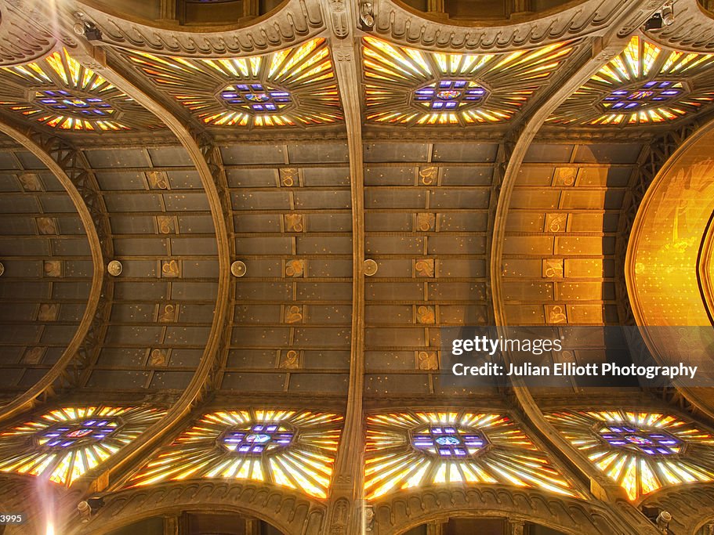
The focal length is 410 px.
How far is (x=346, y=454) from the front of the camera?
9872mm

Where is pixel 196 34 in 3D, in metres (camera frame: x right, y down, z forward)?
(-3.30, -4.79, 8.43)

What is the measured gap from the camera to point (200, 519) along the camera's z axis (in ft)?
31.1

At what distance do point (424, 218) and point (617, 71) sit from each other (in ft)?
21.9

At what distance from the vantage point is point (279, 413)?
13.3 m

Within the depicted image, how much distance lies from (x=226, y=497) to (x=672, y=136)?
51.5ft

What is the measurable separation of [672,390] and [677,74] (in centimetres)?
944

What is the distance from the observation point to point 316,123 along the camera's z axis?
12.4 m

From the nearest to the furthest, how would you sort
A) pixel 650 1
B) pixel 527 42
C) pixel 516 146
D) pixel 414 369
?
pixel 650 1 < pixel 527 42 < pixel 516 146 < pixel 414 369

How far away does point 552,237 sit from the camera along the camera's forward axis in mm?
14303

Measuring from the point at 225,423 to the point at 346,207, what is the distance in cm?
802

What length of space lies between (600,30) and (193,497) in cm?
1312

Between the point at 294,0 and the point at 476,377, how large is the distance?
11992 mm

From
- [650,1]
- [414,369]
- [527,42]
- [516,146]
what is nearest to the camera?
[650,1]

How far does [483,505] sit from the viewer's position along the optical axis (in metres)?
8.83

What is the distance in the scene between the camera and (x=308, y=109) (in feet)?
38.3

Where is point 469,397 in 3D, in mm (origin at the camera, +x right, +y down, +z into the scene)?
(3782, 4353, 13594)

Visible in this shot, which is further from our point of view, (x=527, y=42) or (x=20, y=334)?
(x=20, y=334)

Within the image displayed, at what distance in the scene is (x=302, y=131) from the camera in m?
12.7

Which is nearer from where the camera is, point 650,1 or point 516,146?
point 650,1

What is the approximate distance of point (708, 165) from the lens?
40.2 feet

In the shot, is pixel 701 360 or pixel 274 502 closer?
pixel 274 502

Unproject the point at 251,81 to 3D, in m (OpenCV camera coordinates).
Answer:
(-2.67, -4.73, 10.42)
